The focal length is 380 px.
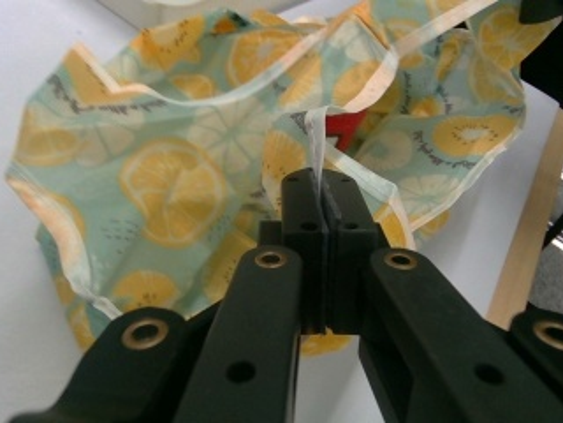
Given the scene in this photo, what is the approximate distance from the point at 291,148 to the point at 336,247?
0.076 meters

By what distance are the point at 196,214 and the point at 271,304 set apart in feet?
0.397

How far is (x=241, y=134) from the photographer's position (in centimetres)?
18.9

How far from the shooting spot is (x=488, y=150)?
0.205m

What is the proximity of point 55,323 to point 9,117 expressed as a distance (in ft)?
0.487

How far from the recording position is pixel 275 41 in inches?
8.33

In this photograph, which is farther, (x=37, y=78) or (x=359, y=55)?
(x=37, y=78)

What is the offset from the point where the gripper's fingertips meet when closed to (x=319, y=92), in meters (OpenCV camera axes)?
(0.010, -0.049, 0.065)

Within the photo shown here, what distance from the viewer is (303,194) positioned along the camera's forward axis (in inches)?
4.01

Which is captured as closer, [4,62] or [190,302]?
[190,302]

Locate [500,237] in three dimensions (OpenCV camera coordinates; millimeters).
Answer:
(169, 20, 290)

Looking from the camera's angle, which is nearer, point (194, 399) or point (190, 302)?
point (194, 399)

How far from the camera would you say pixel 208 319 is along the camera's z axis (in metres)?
0.070

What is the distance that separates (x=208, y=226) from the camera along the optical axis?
0.586 ft

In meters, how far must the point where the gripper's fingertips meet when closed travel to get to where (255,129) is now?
0.092

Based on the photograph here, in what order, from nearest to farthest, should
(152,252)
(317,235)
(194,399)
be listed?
(194,399), (317,235), (152,252)

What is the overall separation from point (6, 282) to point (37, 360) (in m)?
0.044

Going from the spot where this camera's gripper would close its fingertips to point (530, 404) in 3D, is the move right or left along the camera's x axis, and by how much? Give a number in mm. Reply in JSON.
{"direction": "right", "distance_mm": 23}

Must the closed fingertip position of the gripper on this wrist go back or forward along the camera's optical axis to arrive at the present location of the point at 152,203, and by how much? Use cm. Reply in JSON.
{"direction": "forward", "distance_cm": 6.1}

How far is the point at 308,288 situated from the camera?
0.285 ft

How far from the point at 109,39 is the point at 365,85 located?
25.3 cm

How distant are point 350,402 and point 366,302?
0.138m

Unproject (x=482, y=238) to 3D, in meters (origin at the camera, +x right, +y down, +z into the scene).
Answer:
(0.151, 0.021, 0.283)

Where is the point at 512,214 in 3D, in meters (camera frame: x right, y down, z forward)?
(0.190, 0.002, 0.308)

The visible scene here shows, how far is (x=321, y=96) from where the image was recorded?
6.72 inches

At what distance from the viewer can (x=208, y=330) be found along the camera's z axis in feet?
0.226

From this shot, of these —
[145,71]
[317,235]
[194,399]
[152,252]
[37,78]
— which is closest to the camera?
[194,399]
